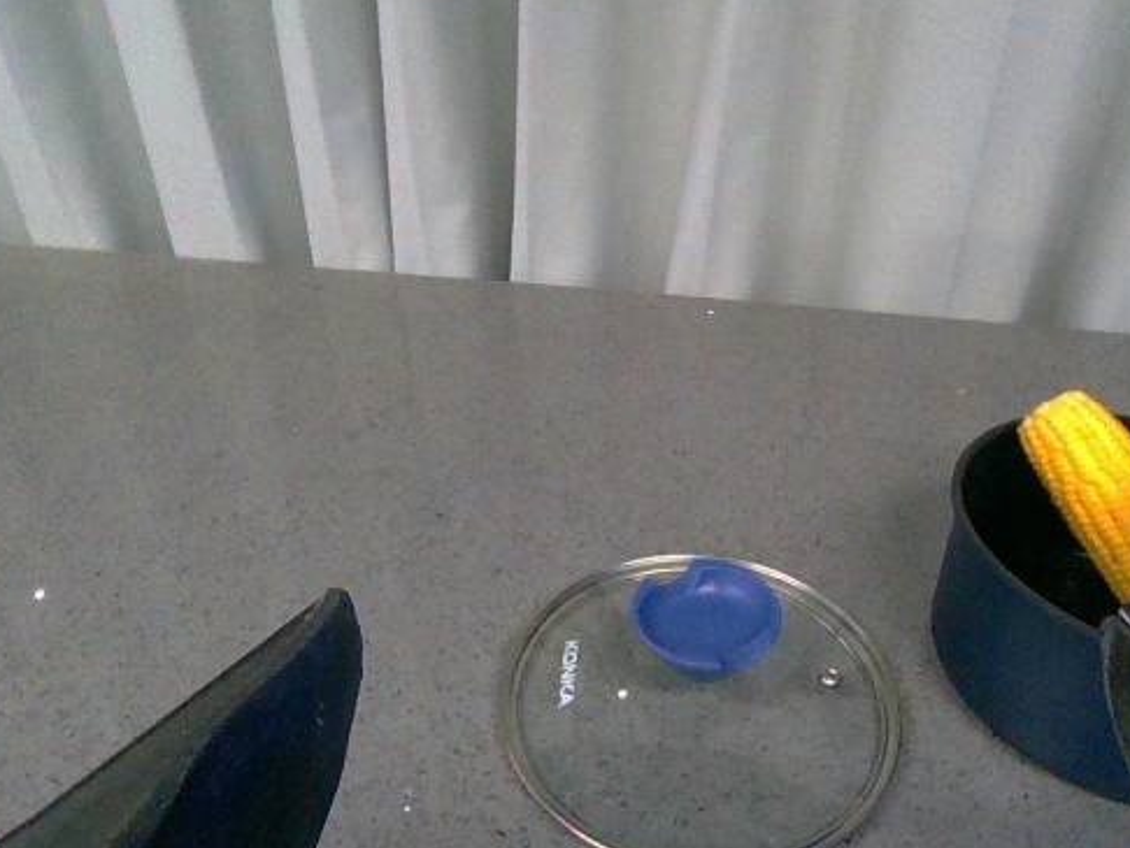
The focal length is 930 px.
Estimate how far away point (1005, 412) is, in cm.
61.2
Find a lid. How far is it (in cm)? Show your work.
Pixel: (698, 716)
Endpoints: (508, 692), (896, 740)
Span in pixels = √((896 − 508)² + (740 − 692)²) = 391 px
Physical span ≈ 16.4 cm
Depth = focal length × physical span ÷ span in pixels = 930 × 16.4 ÷ 391 = 39.0 cm
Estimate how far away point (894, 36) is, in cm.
63.1
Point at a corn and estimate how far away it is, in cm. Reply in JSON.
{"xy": [1112, 489], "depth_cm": 36.7}
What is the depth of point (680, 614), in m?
0.382
